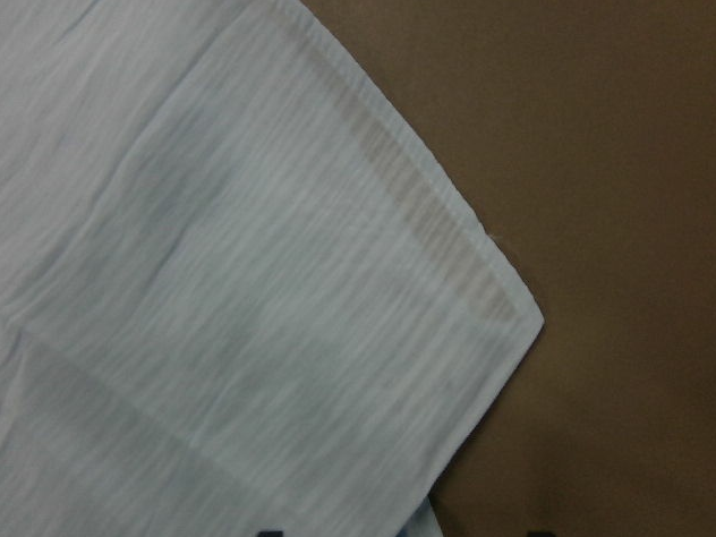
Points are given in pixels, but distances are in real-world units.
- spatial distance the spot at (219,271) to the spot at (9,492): 103 millimeters.
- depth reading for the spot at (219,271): 185 millimeters.
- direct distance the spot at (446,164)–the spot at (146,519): 155 millimeters.
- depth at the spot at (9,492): 178 millimeters.
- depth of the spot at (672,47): 179 millimeters.
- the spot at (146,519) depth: 170 millimeters.
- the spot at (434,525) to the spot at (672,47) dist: 178 millimeters.
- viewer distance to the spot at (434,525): 159 millimeters.
